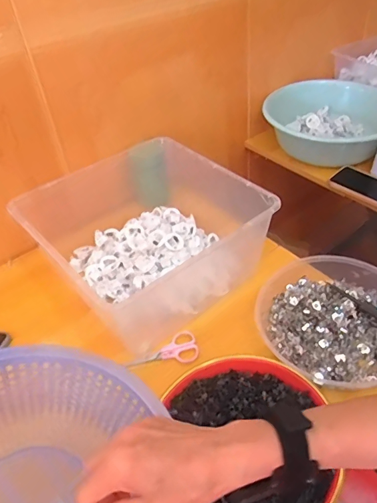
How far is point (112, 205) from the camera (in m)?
0.628
